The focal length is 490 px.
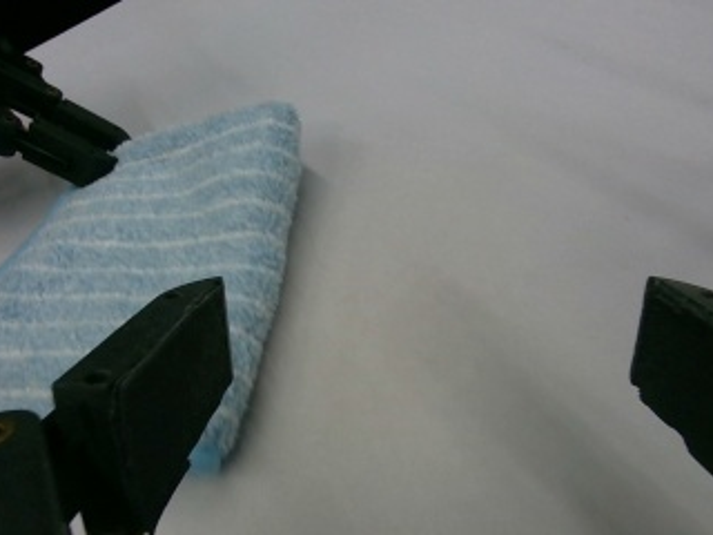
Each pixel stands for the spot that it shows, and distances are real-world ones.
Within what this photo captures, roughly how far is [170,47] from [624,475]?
15.34 inches

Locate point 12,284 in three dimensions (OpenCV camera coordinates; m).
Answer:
(-0.146, 0.007, 0.214)

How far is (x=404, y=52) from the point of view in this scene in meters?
0.277

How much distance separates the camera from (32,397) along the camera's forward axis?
175 millimetres

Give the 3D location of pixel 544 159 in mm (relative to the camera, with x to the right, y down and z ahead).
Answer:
(80, -46, 201)

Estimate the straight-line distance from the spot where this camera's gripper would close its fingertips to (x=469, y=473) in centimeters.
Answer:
6.4

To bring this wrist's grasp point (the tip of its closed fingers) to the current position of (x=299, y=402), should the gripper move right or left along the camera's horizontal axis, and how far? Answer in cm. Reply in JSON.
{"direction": "left", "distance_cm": 3.5}

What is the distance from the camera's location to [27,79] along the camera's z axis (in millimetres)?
263

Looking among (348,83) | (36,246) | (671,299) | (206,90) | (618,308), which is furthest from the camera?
(206,90)

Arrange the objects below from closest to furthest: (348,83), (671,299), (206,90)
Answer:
(671,299) < (348,83) < (206,90)

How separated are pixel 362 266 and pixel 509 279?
58 mm

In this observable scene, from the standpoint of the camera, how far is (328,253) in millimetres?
206

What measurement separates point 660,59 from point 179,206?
230 millimetres

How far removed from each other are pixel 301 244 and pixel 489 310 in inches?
3.43

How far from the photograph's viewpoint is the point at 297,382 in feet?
0.572

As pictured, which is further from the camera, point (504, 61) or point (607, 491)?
point (504, 61)

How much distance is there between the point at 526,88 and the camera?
0.754 ft

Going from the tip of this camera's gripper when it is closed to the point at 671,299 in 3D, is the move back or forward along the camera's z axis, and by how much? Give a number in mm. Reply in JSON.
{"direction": "back", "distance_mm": 31}

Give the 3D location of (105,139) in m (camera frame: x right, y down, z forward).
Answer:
(-0.134, -0.069, 0.268)

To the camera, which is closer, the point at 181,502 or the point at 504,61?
the point at 181,502

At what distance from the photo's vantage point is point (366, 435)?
6.14 inches

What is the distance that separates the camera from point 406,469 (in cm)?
14.6

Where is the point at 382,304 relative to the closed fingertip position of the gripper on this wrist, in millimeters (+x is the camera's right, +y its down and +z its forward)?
(-6, 7, 72)

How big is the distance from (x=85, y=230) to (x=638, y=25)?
0.283 meters

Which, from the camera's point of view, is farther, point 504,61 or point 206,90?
point 206,90

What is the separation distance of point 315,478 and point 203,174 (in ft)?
0.450

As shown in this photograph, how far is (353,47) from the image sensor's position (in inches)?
11.62
